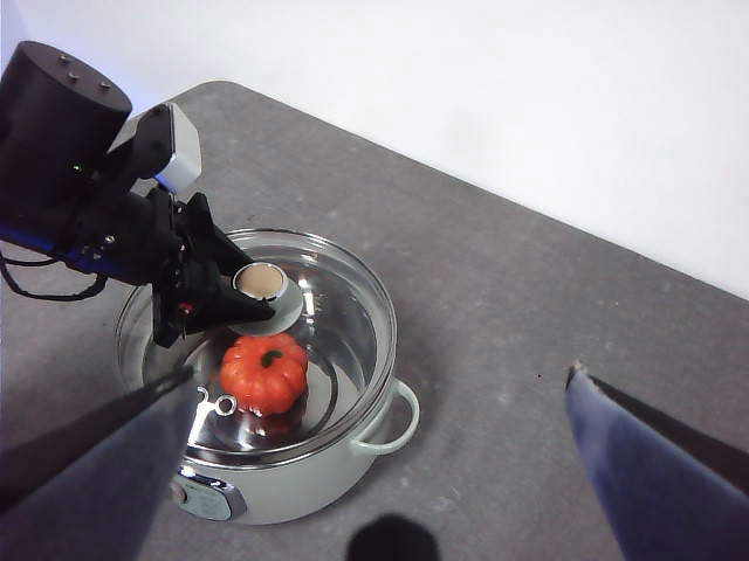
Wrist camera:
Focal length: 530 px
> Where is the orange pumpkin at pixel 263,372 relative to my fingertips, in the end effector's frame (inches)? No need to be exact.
left: 4, down: 7, forward: 12
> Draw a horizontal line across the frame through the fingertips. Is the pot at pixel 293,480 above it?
No
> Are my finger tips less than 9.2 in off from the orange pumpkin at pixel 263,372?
No
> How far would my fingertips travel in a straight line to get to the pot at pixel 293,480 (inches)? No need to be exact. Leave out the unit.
13
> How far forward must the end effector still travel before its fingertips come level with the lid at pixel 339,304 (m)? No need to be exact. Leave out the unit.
0.38
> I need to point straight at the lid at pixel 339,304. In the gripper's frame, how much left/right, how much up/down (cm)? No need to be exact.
left: 4, down: 15
